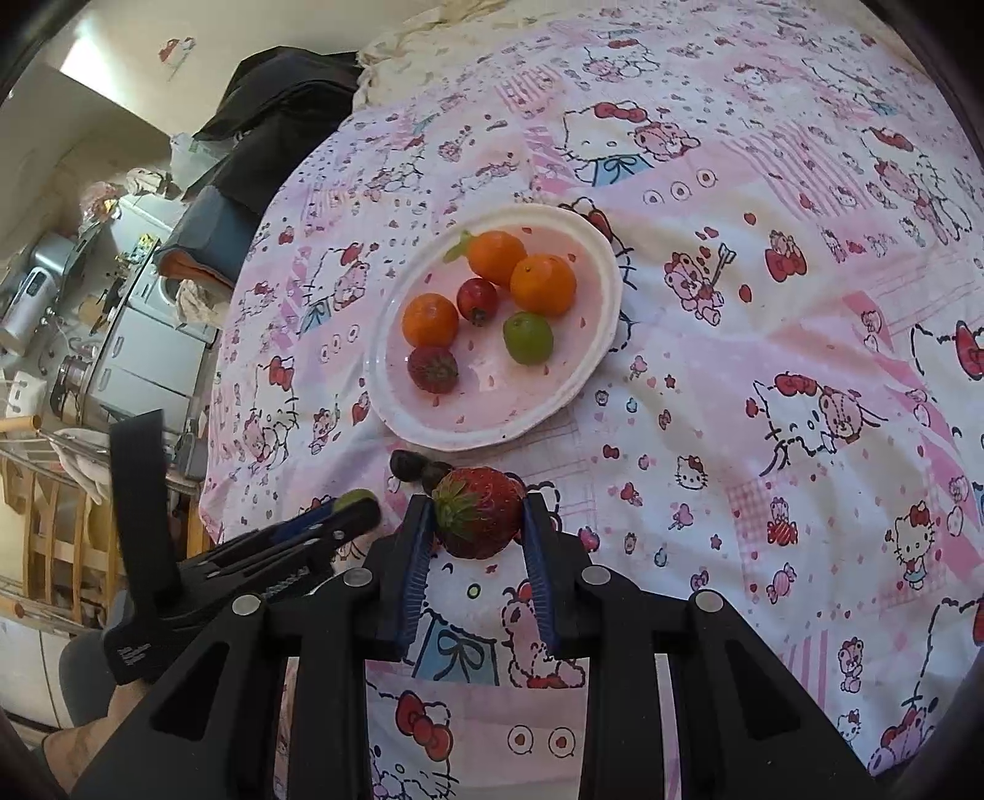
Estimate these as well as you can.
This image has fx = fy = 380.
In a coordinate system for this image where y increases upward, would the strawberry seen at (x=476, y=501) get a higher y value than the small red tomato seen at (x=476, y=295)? no
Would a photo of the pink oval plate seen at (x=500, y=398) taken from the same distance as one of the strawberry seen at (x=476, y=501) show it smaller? no
